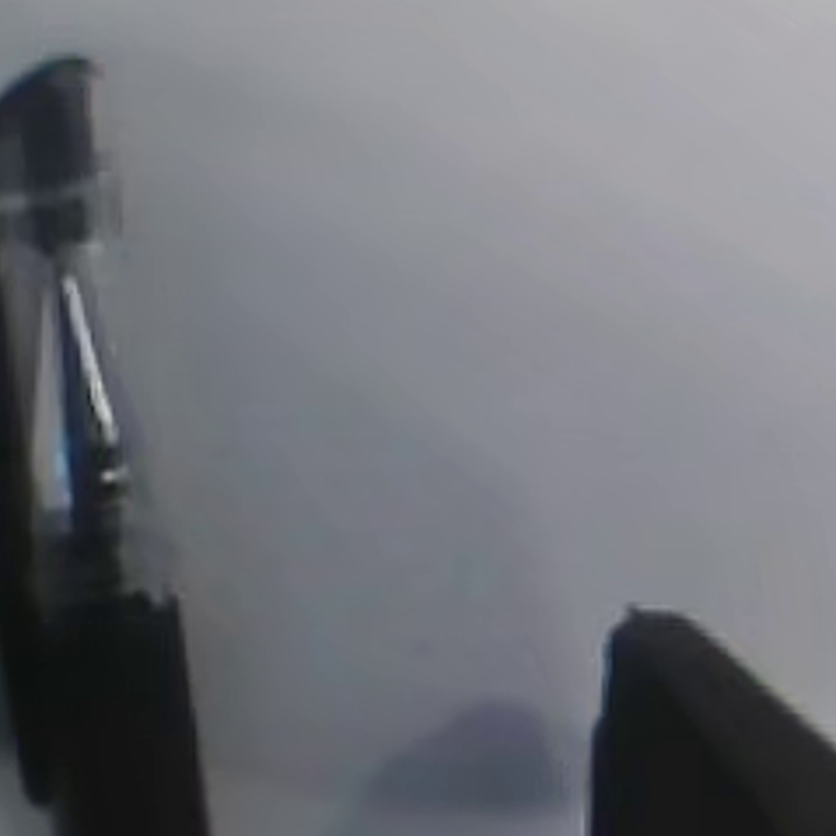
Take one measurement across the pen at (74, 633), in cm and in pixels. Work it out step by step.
Real span ≈ 1.3 cm
Opposite edges: (0, 645), (180, 618)
Apparent span = √((180 - 0)² + (645 - 618)²) = 182 px
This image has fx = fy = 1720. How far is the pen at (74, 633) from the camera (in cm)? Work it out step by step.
Distance from the camera = focal length · real span / apparent span = 1720 · 1.3 / 182 = 12.3 cm
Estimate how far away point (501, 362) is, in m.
0.12
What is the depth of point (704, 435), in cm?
12.7
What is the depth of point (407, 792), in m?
0.13
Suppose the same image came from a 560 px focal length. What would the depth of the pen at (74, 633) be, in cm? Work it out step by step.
Distance from the camera = focal length · real span / apparent span = 560 · 1.3 / 182 = 4.0 cm
